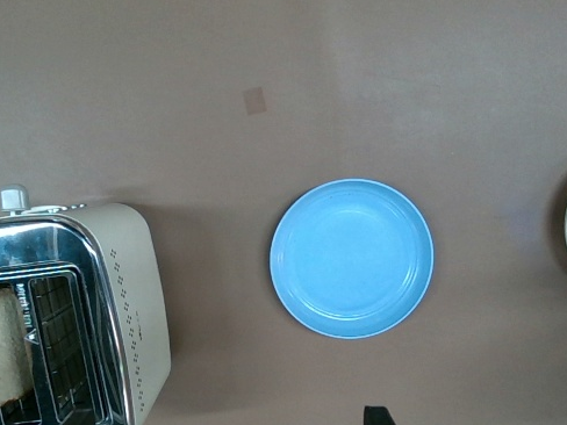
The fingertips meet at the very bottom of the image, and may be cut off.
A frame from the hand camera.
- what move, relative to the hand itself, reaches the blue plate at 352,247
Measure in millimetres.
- 123 millimeters to the right, 26 millimeters up, 400 millimeters forward
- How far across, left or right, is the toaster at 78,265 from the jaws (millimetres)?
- 150 millimeters to the left
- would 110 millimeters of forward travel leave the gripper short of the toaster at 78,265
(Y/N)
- Y
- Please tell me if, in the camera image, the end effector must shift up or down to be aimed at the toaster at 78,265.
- Up
